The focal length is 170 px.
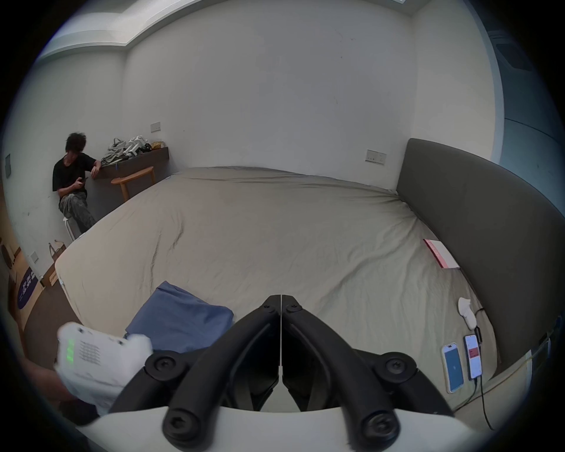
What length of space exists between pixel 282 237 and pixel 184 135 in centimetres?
151.3

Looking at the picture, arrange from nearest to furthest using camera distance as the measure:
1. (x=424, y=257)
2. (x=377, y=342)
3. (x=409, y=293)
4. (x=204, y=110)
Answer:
(x=377, y=342) < (x=409, y=293) < (x=424, y=257) < (x=204, y=110)

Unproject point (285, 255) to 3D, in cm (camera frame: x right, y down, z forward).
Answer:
(0.8, 9.7, 54.5)

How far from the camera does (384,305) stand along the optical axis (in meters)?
0.384

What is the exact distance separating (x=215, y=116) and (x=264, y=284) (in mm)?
1454

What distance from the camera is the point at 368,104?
95.4 cm

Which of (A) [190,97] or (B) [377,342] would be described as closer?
(B) [377,342]

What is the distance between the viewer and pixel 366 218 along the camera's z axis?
0.793 m

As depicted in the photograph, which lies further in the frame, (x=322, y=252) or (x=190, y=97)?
(x=190, y=97)

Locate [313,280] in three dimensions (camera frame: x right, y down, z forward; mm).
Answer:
(91, 158, 464)

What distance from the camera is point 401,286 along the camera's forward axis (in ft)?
1.431

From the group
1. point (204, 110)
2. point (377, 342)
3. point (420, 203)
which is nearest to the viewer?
point (377, 342)

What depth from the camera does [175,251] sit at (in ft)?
1.676

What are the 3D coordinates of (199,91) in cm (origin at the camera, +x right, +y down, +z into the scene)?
(-75.4, -121.8, 105.9)

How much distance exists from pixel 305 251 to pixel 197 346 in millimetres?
430

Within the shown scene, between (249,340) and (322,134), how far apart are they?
1.388m

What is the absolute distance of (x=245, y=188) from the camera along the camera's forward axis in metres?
1.012

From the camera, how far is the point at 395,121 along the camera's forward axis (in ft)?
3.175

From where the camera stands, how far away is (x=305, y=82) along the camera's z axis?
959 mm

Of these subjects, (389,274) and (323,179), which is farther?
(323,179)

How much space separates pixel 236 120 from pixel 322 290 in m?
1.406

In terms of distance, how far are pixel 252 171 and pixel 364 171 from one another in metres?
0.944

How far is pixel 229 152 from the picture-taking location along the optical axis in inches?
53.56
